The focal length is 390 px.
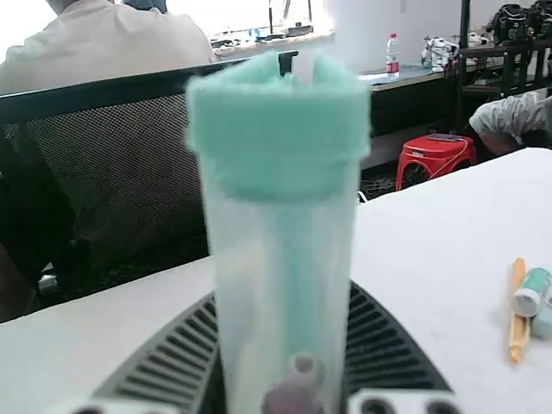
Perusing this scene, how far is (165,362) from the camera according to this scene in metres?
0.090

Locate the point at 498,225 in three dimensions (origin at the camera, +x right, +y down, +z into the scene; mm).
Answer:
(264, 20, 467)

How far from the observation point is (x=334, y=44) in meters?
2.493

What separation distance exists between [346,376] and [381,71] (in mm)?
2736

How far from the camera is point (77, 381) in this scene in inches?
13.71

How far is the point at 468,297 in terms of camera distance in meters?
0.363

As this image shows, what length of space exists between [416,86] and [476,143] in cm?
63.1

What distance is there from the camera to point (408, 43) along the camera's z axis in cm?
260.5

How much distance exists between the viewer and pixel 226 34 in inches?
91.81

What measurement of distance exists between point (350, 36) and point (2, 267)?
89.14 inches

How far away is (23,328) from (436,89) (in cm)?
254.3

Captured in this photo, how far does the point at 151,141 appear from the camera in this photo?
2.124ft

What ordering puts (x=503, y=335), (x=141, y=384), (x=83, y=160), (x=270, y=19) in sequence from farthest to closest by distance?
1. (x=270, y=19)
2. (x=83, y=160)
3. (x=503, y=335)
4. (x=141, y=384)

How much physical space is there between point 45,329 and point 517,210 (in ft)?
1.889

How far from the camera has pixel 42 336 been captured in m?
0.418

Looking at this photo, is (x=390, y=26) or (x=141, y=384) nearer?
(x=141, y=384)

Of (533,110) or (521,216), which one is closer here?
(521,216)

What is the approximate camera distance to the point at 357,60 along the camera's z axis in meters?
2.559

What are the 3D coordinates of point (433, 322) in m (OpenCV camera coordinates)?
(0.136, 0.099, 0.340)

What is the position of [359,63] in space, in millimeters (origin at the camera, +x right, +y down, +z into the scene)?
(541, -954, 2566)

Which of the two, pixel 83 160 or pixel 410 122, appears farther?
pixel 410 122

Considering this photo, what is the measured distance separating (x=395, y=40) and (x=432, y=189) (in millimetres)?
2069

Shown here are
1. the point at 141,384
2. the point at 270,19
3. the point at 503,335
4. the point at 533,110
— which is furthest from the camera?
the point at 270,19
